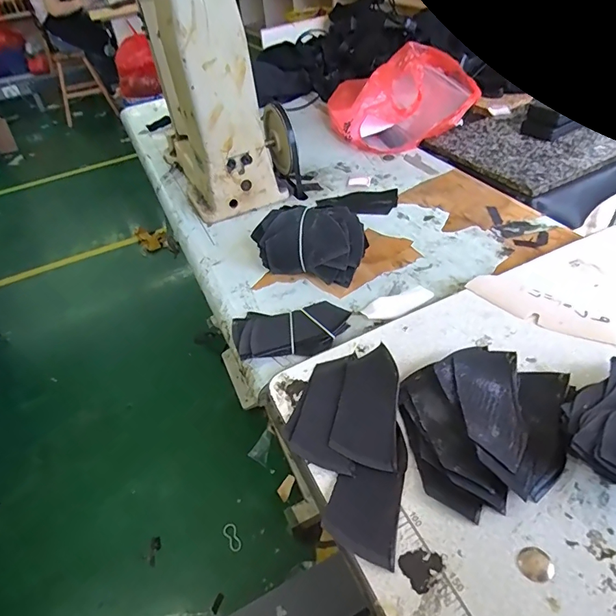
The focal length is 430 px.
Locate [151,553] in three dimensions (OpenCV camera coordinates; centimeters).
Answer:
(-38.6, 60.7, 106.5)

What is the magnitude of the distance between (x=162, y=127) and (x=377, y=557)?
1.11 meters

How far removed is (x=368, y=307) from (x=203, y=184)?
15.73 inches

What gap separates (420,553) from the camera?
0.34m

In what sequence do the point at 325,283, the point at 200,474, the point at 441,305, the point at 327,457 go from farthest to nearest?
the point at 200,474, the point at 325,283, the point at 441,305, the point at 327,457

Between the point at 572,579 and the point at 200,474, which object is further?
the point at 200,474

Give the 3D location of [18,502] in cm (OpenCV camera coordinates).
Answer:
(-82.1, 55.2, 122.3)

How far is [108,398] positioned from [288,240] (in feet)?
3.55

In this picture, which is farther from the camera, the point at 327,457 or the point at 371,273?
the point at 371,273

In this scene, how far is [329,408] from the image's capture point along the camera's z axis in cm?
42.7

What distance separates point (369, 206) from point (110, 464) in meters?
1.07

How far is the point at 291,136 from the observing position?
2.446ft

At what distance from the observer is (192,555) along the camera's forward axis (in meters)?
1.05

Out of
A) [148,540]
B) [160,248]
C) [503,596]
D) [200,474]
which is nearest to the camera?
[503,596]

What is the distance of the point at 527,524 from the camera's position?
0.34 m

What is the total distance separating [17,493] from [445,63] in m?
1.59

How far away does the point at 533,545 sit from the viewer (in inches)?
13.17

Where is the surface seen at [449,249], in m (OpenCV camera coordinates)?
(0.209, -0.086, 0.636)

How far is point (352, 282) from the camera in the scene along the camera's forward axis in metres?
0.60

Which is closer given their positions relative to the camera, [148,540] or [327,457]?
[327,457]

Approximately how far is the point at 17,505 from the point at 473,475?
53.41 inches

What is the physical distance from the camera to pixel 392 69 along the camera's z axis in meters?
0.93

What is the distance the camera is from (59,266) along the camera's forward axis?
2078 millimetres
